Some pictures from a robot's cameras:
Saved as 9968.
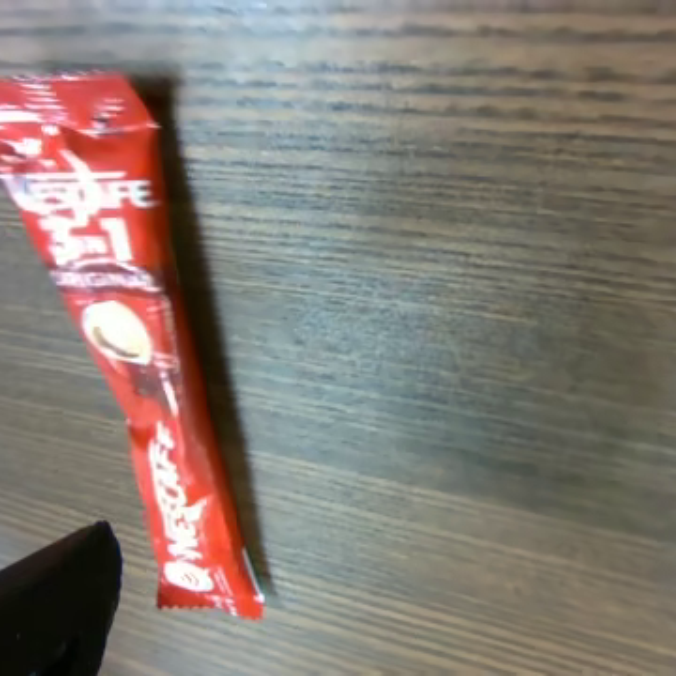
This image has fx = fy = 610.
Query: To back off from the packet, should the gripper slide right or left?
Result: Right.
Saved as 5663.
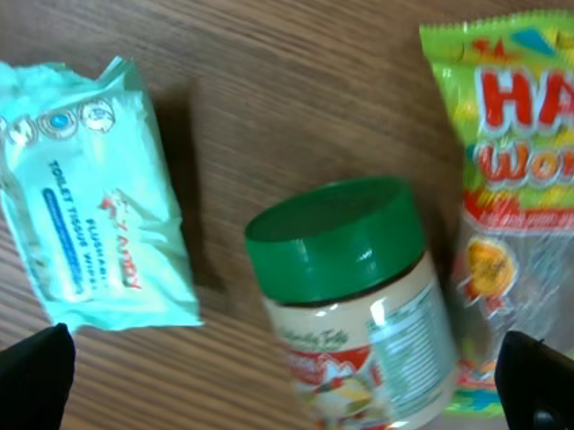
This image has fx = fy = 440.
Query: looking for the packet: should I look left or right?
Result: Left.
